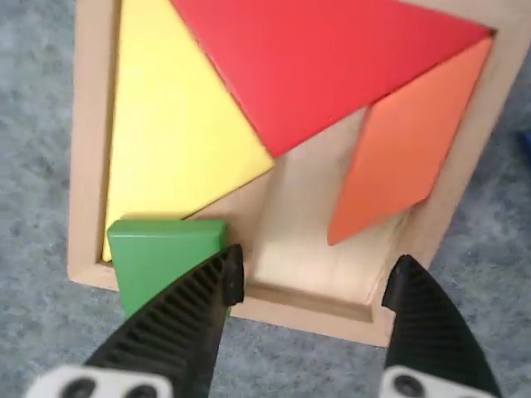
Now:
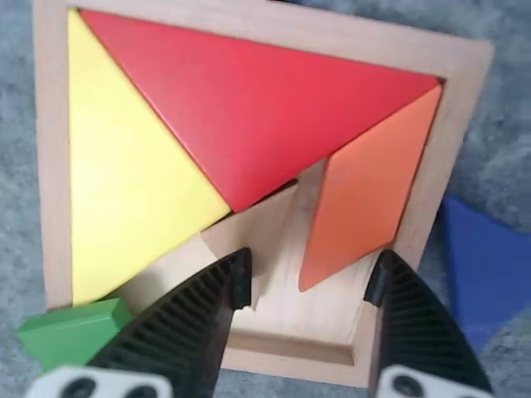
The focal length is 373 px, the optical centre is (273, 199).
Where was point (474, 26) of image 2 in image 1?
out of view
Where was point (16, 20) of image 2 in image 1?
out of view
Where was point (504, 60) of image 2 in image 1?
out of view
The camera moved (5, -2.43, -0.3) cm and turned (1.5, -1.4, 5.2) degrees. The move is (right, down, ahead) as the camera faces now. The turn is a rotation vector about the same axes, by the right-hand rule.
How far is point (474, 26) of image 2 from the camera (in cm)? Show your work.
In image 1: out of view, so can't triangulate
Depth by eye ≈ 10.3 cm
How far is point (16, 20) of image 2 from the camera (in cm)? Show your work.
In image 1: out of view, so can't triangulate
Depth by eye ≈ 10.3 cm
